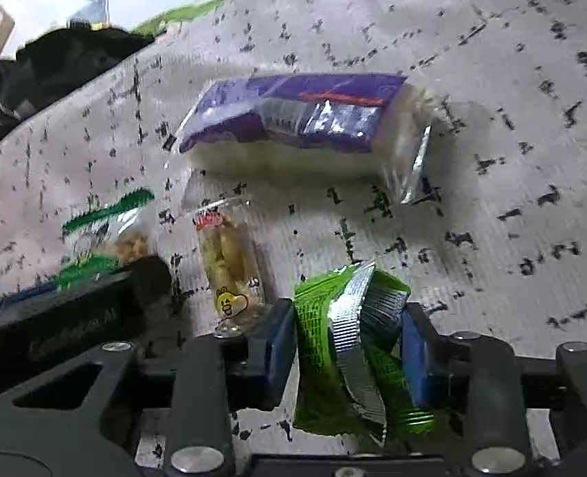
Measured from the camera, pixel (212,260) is 204 millimeters away.
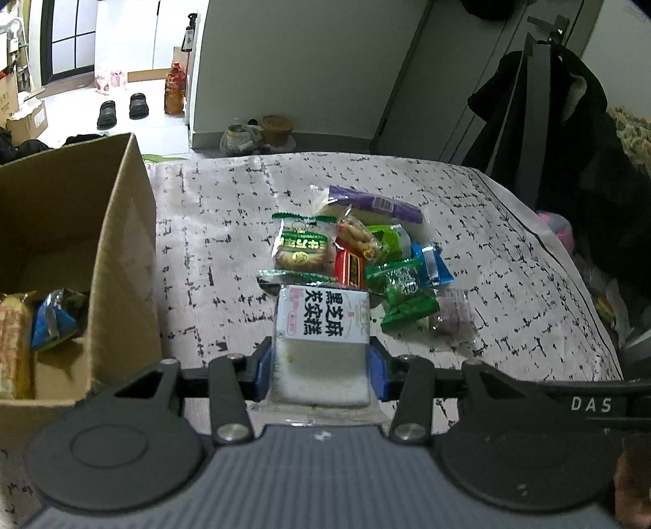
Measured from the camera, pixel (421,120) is 1157 millimeters away.
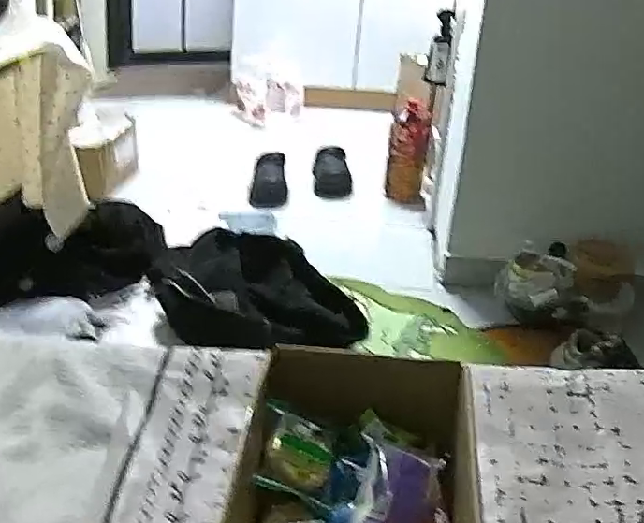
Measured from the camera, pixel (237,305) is 1165 millimeters away.
